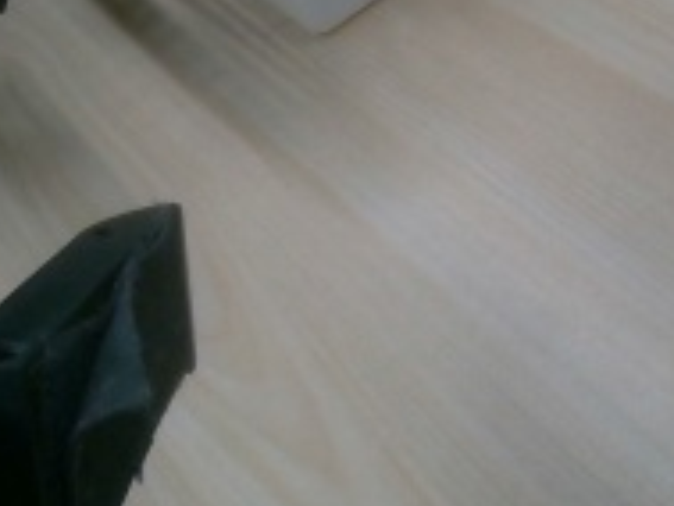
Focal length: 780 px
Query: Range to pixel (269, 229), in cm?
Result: It's roughly 21.4 centimetres from the lens.
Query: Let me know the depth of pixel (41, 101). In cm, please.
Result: 27.2 centimetres from the camera.
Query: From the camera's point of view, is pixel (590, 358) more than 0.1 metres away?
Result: yep
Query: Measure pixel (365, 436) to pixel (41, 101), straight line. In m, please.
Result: They're about 0.172 metres apart.
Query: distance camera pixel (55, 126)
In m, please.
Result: Maybe 0.263 metres.
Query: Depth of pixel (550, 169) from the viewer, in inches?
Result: I'd say 7.7 inches.
